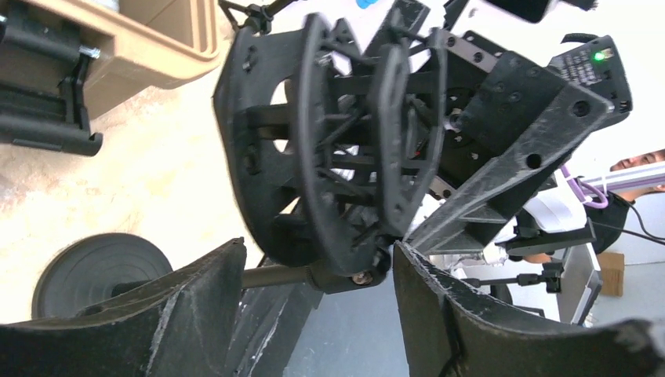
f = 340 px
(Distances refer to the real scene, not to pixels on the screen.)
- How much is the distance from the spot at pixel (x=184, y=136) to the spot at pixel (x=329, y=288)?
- about 31.7 cm
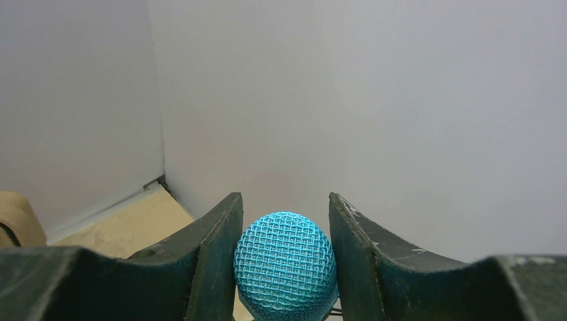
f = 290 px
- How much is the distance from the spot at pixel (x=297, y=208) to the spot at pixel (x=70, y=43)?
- about 42.6 cm
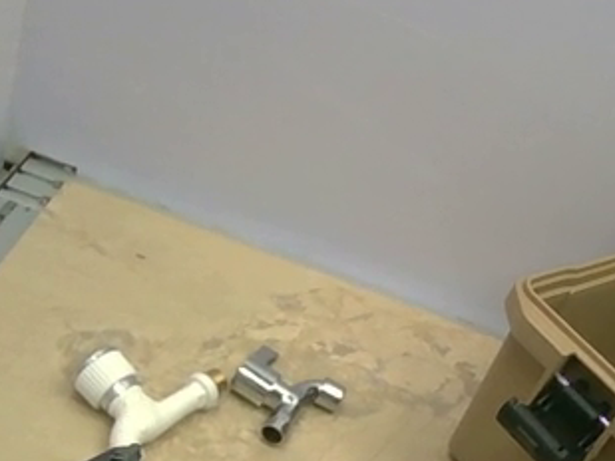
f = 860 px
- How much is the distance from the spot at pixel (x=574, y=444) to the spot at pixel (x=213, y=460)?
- about 25.0 cm
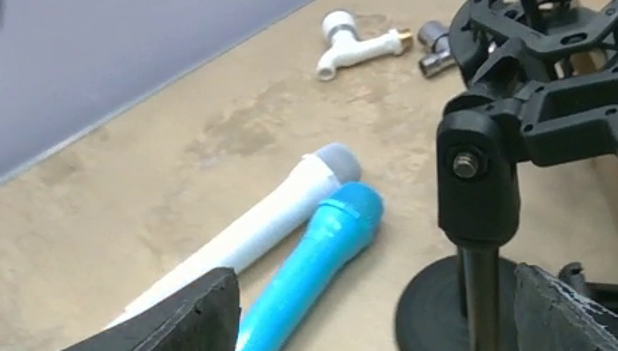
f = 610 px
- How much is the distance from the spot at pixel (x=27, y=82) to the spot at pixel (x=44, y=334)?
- about 31.9 cm
